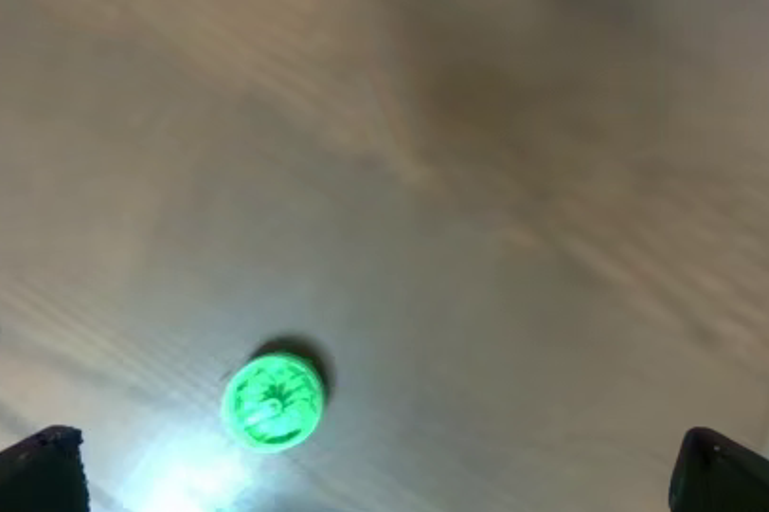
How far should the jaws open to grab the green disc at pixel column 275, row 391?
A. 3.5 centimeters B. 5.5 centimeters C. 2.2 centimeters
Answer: B
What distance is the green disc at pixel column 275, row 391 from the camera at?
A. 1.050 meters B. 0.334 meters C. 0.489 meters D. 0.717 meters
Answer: B
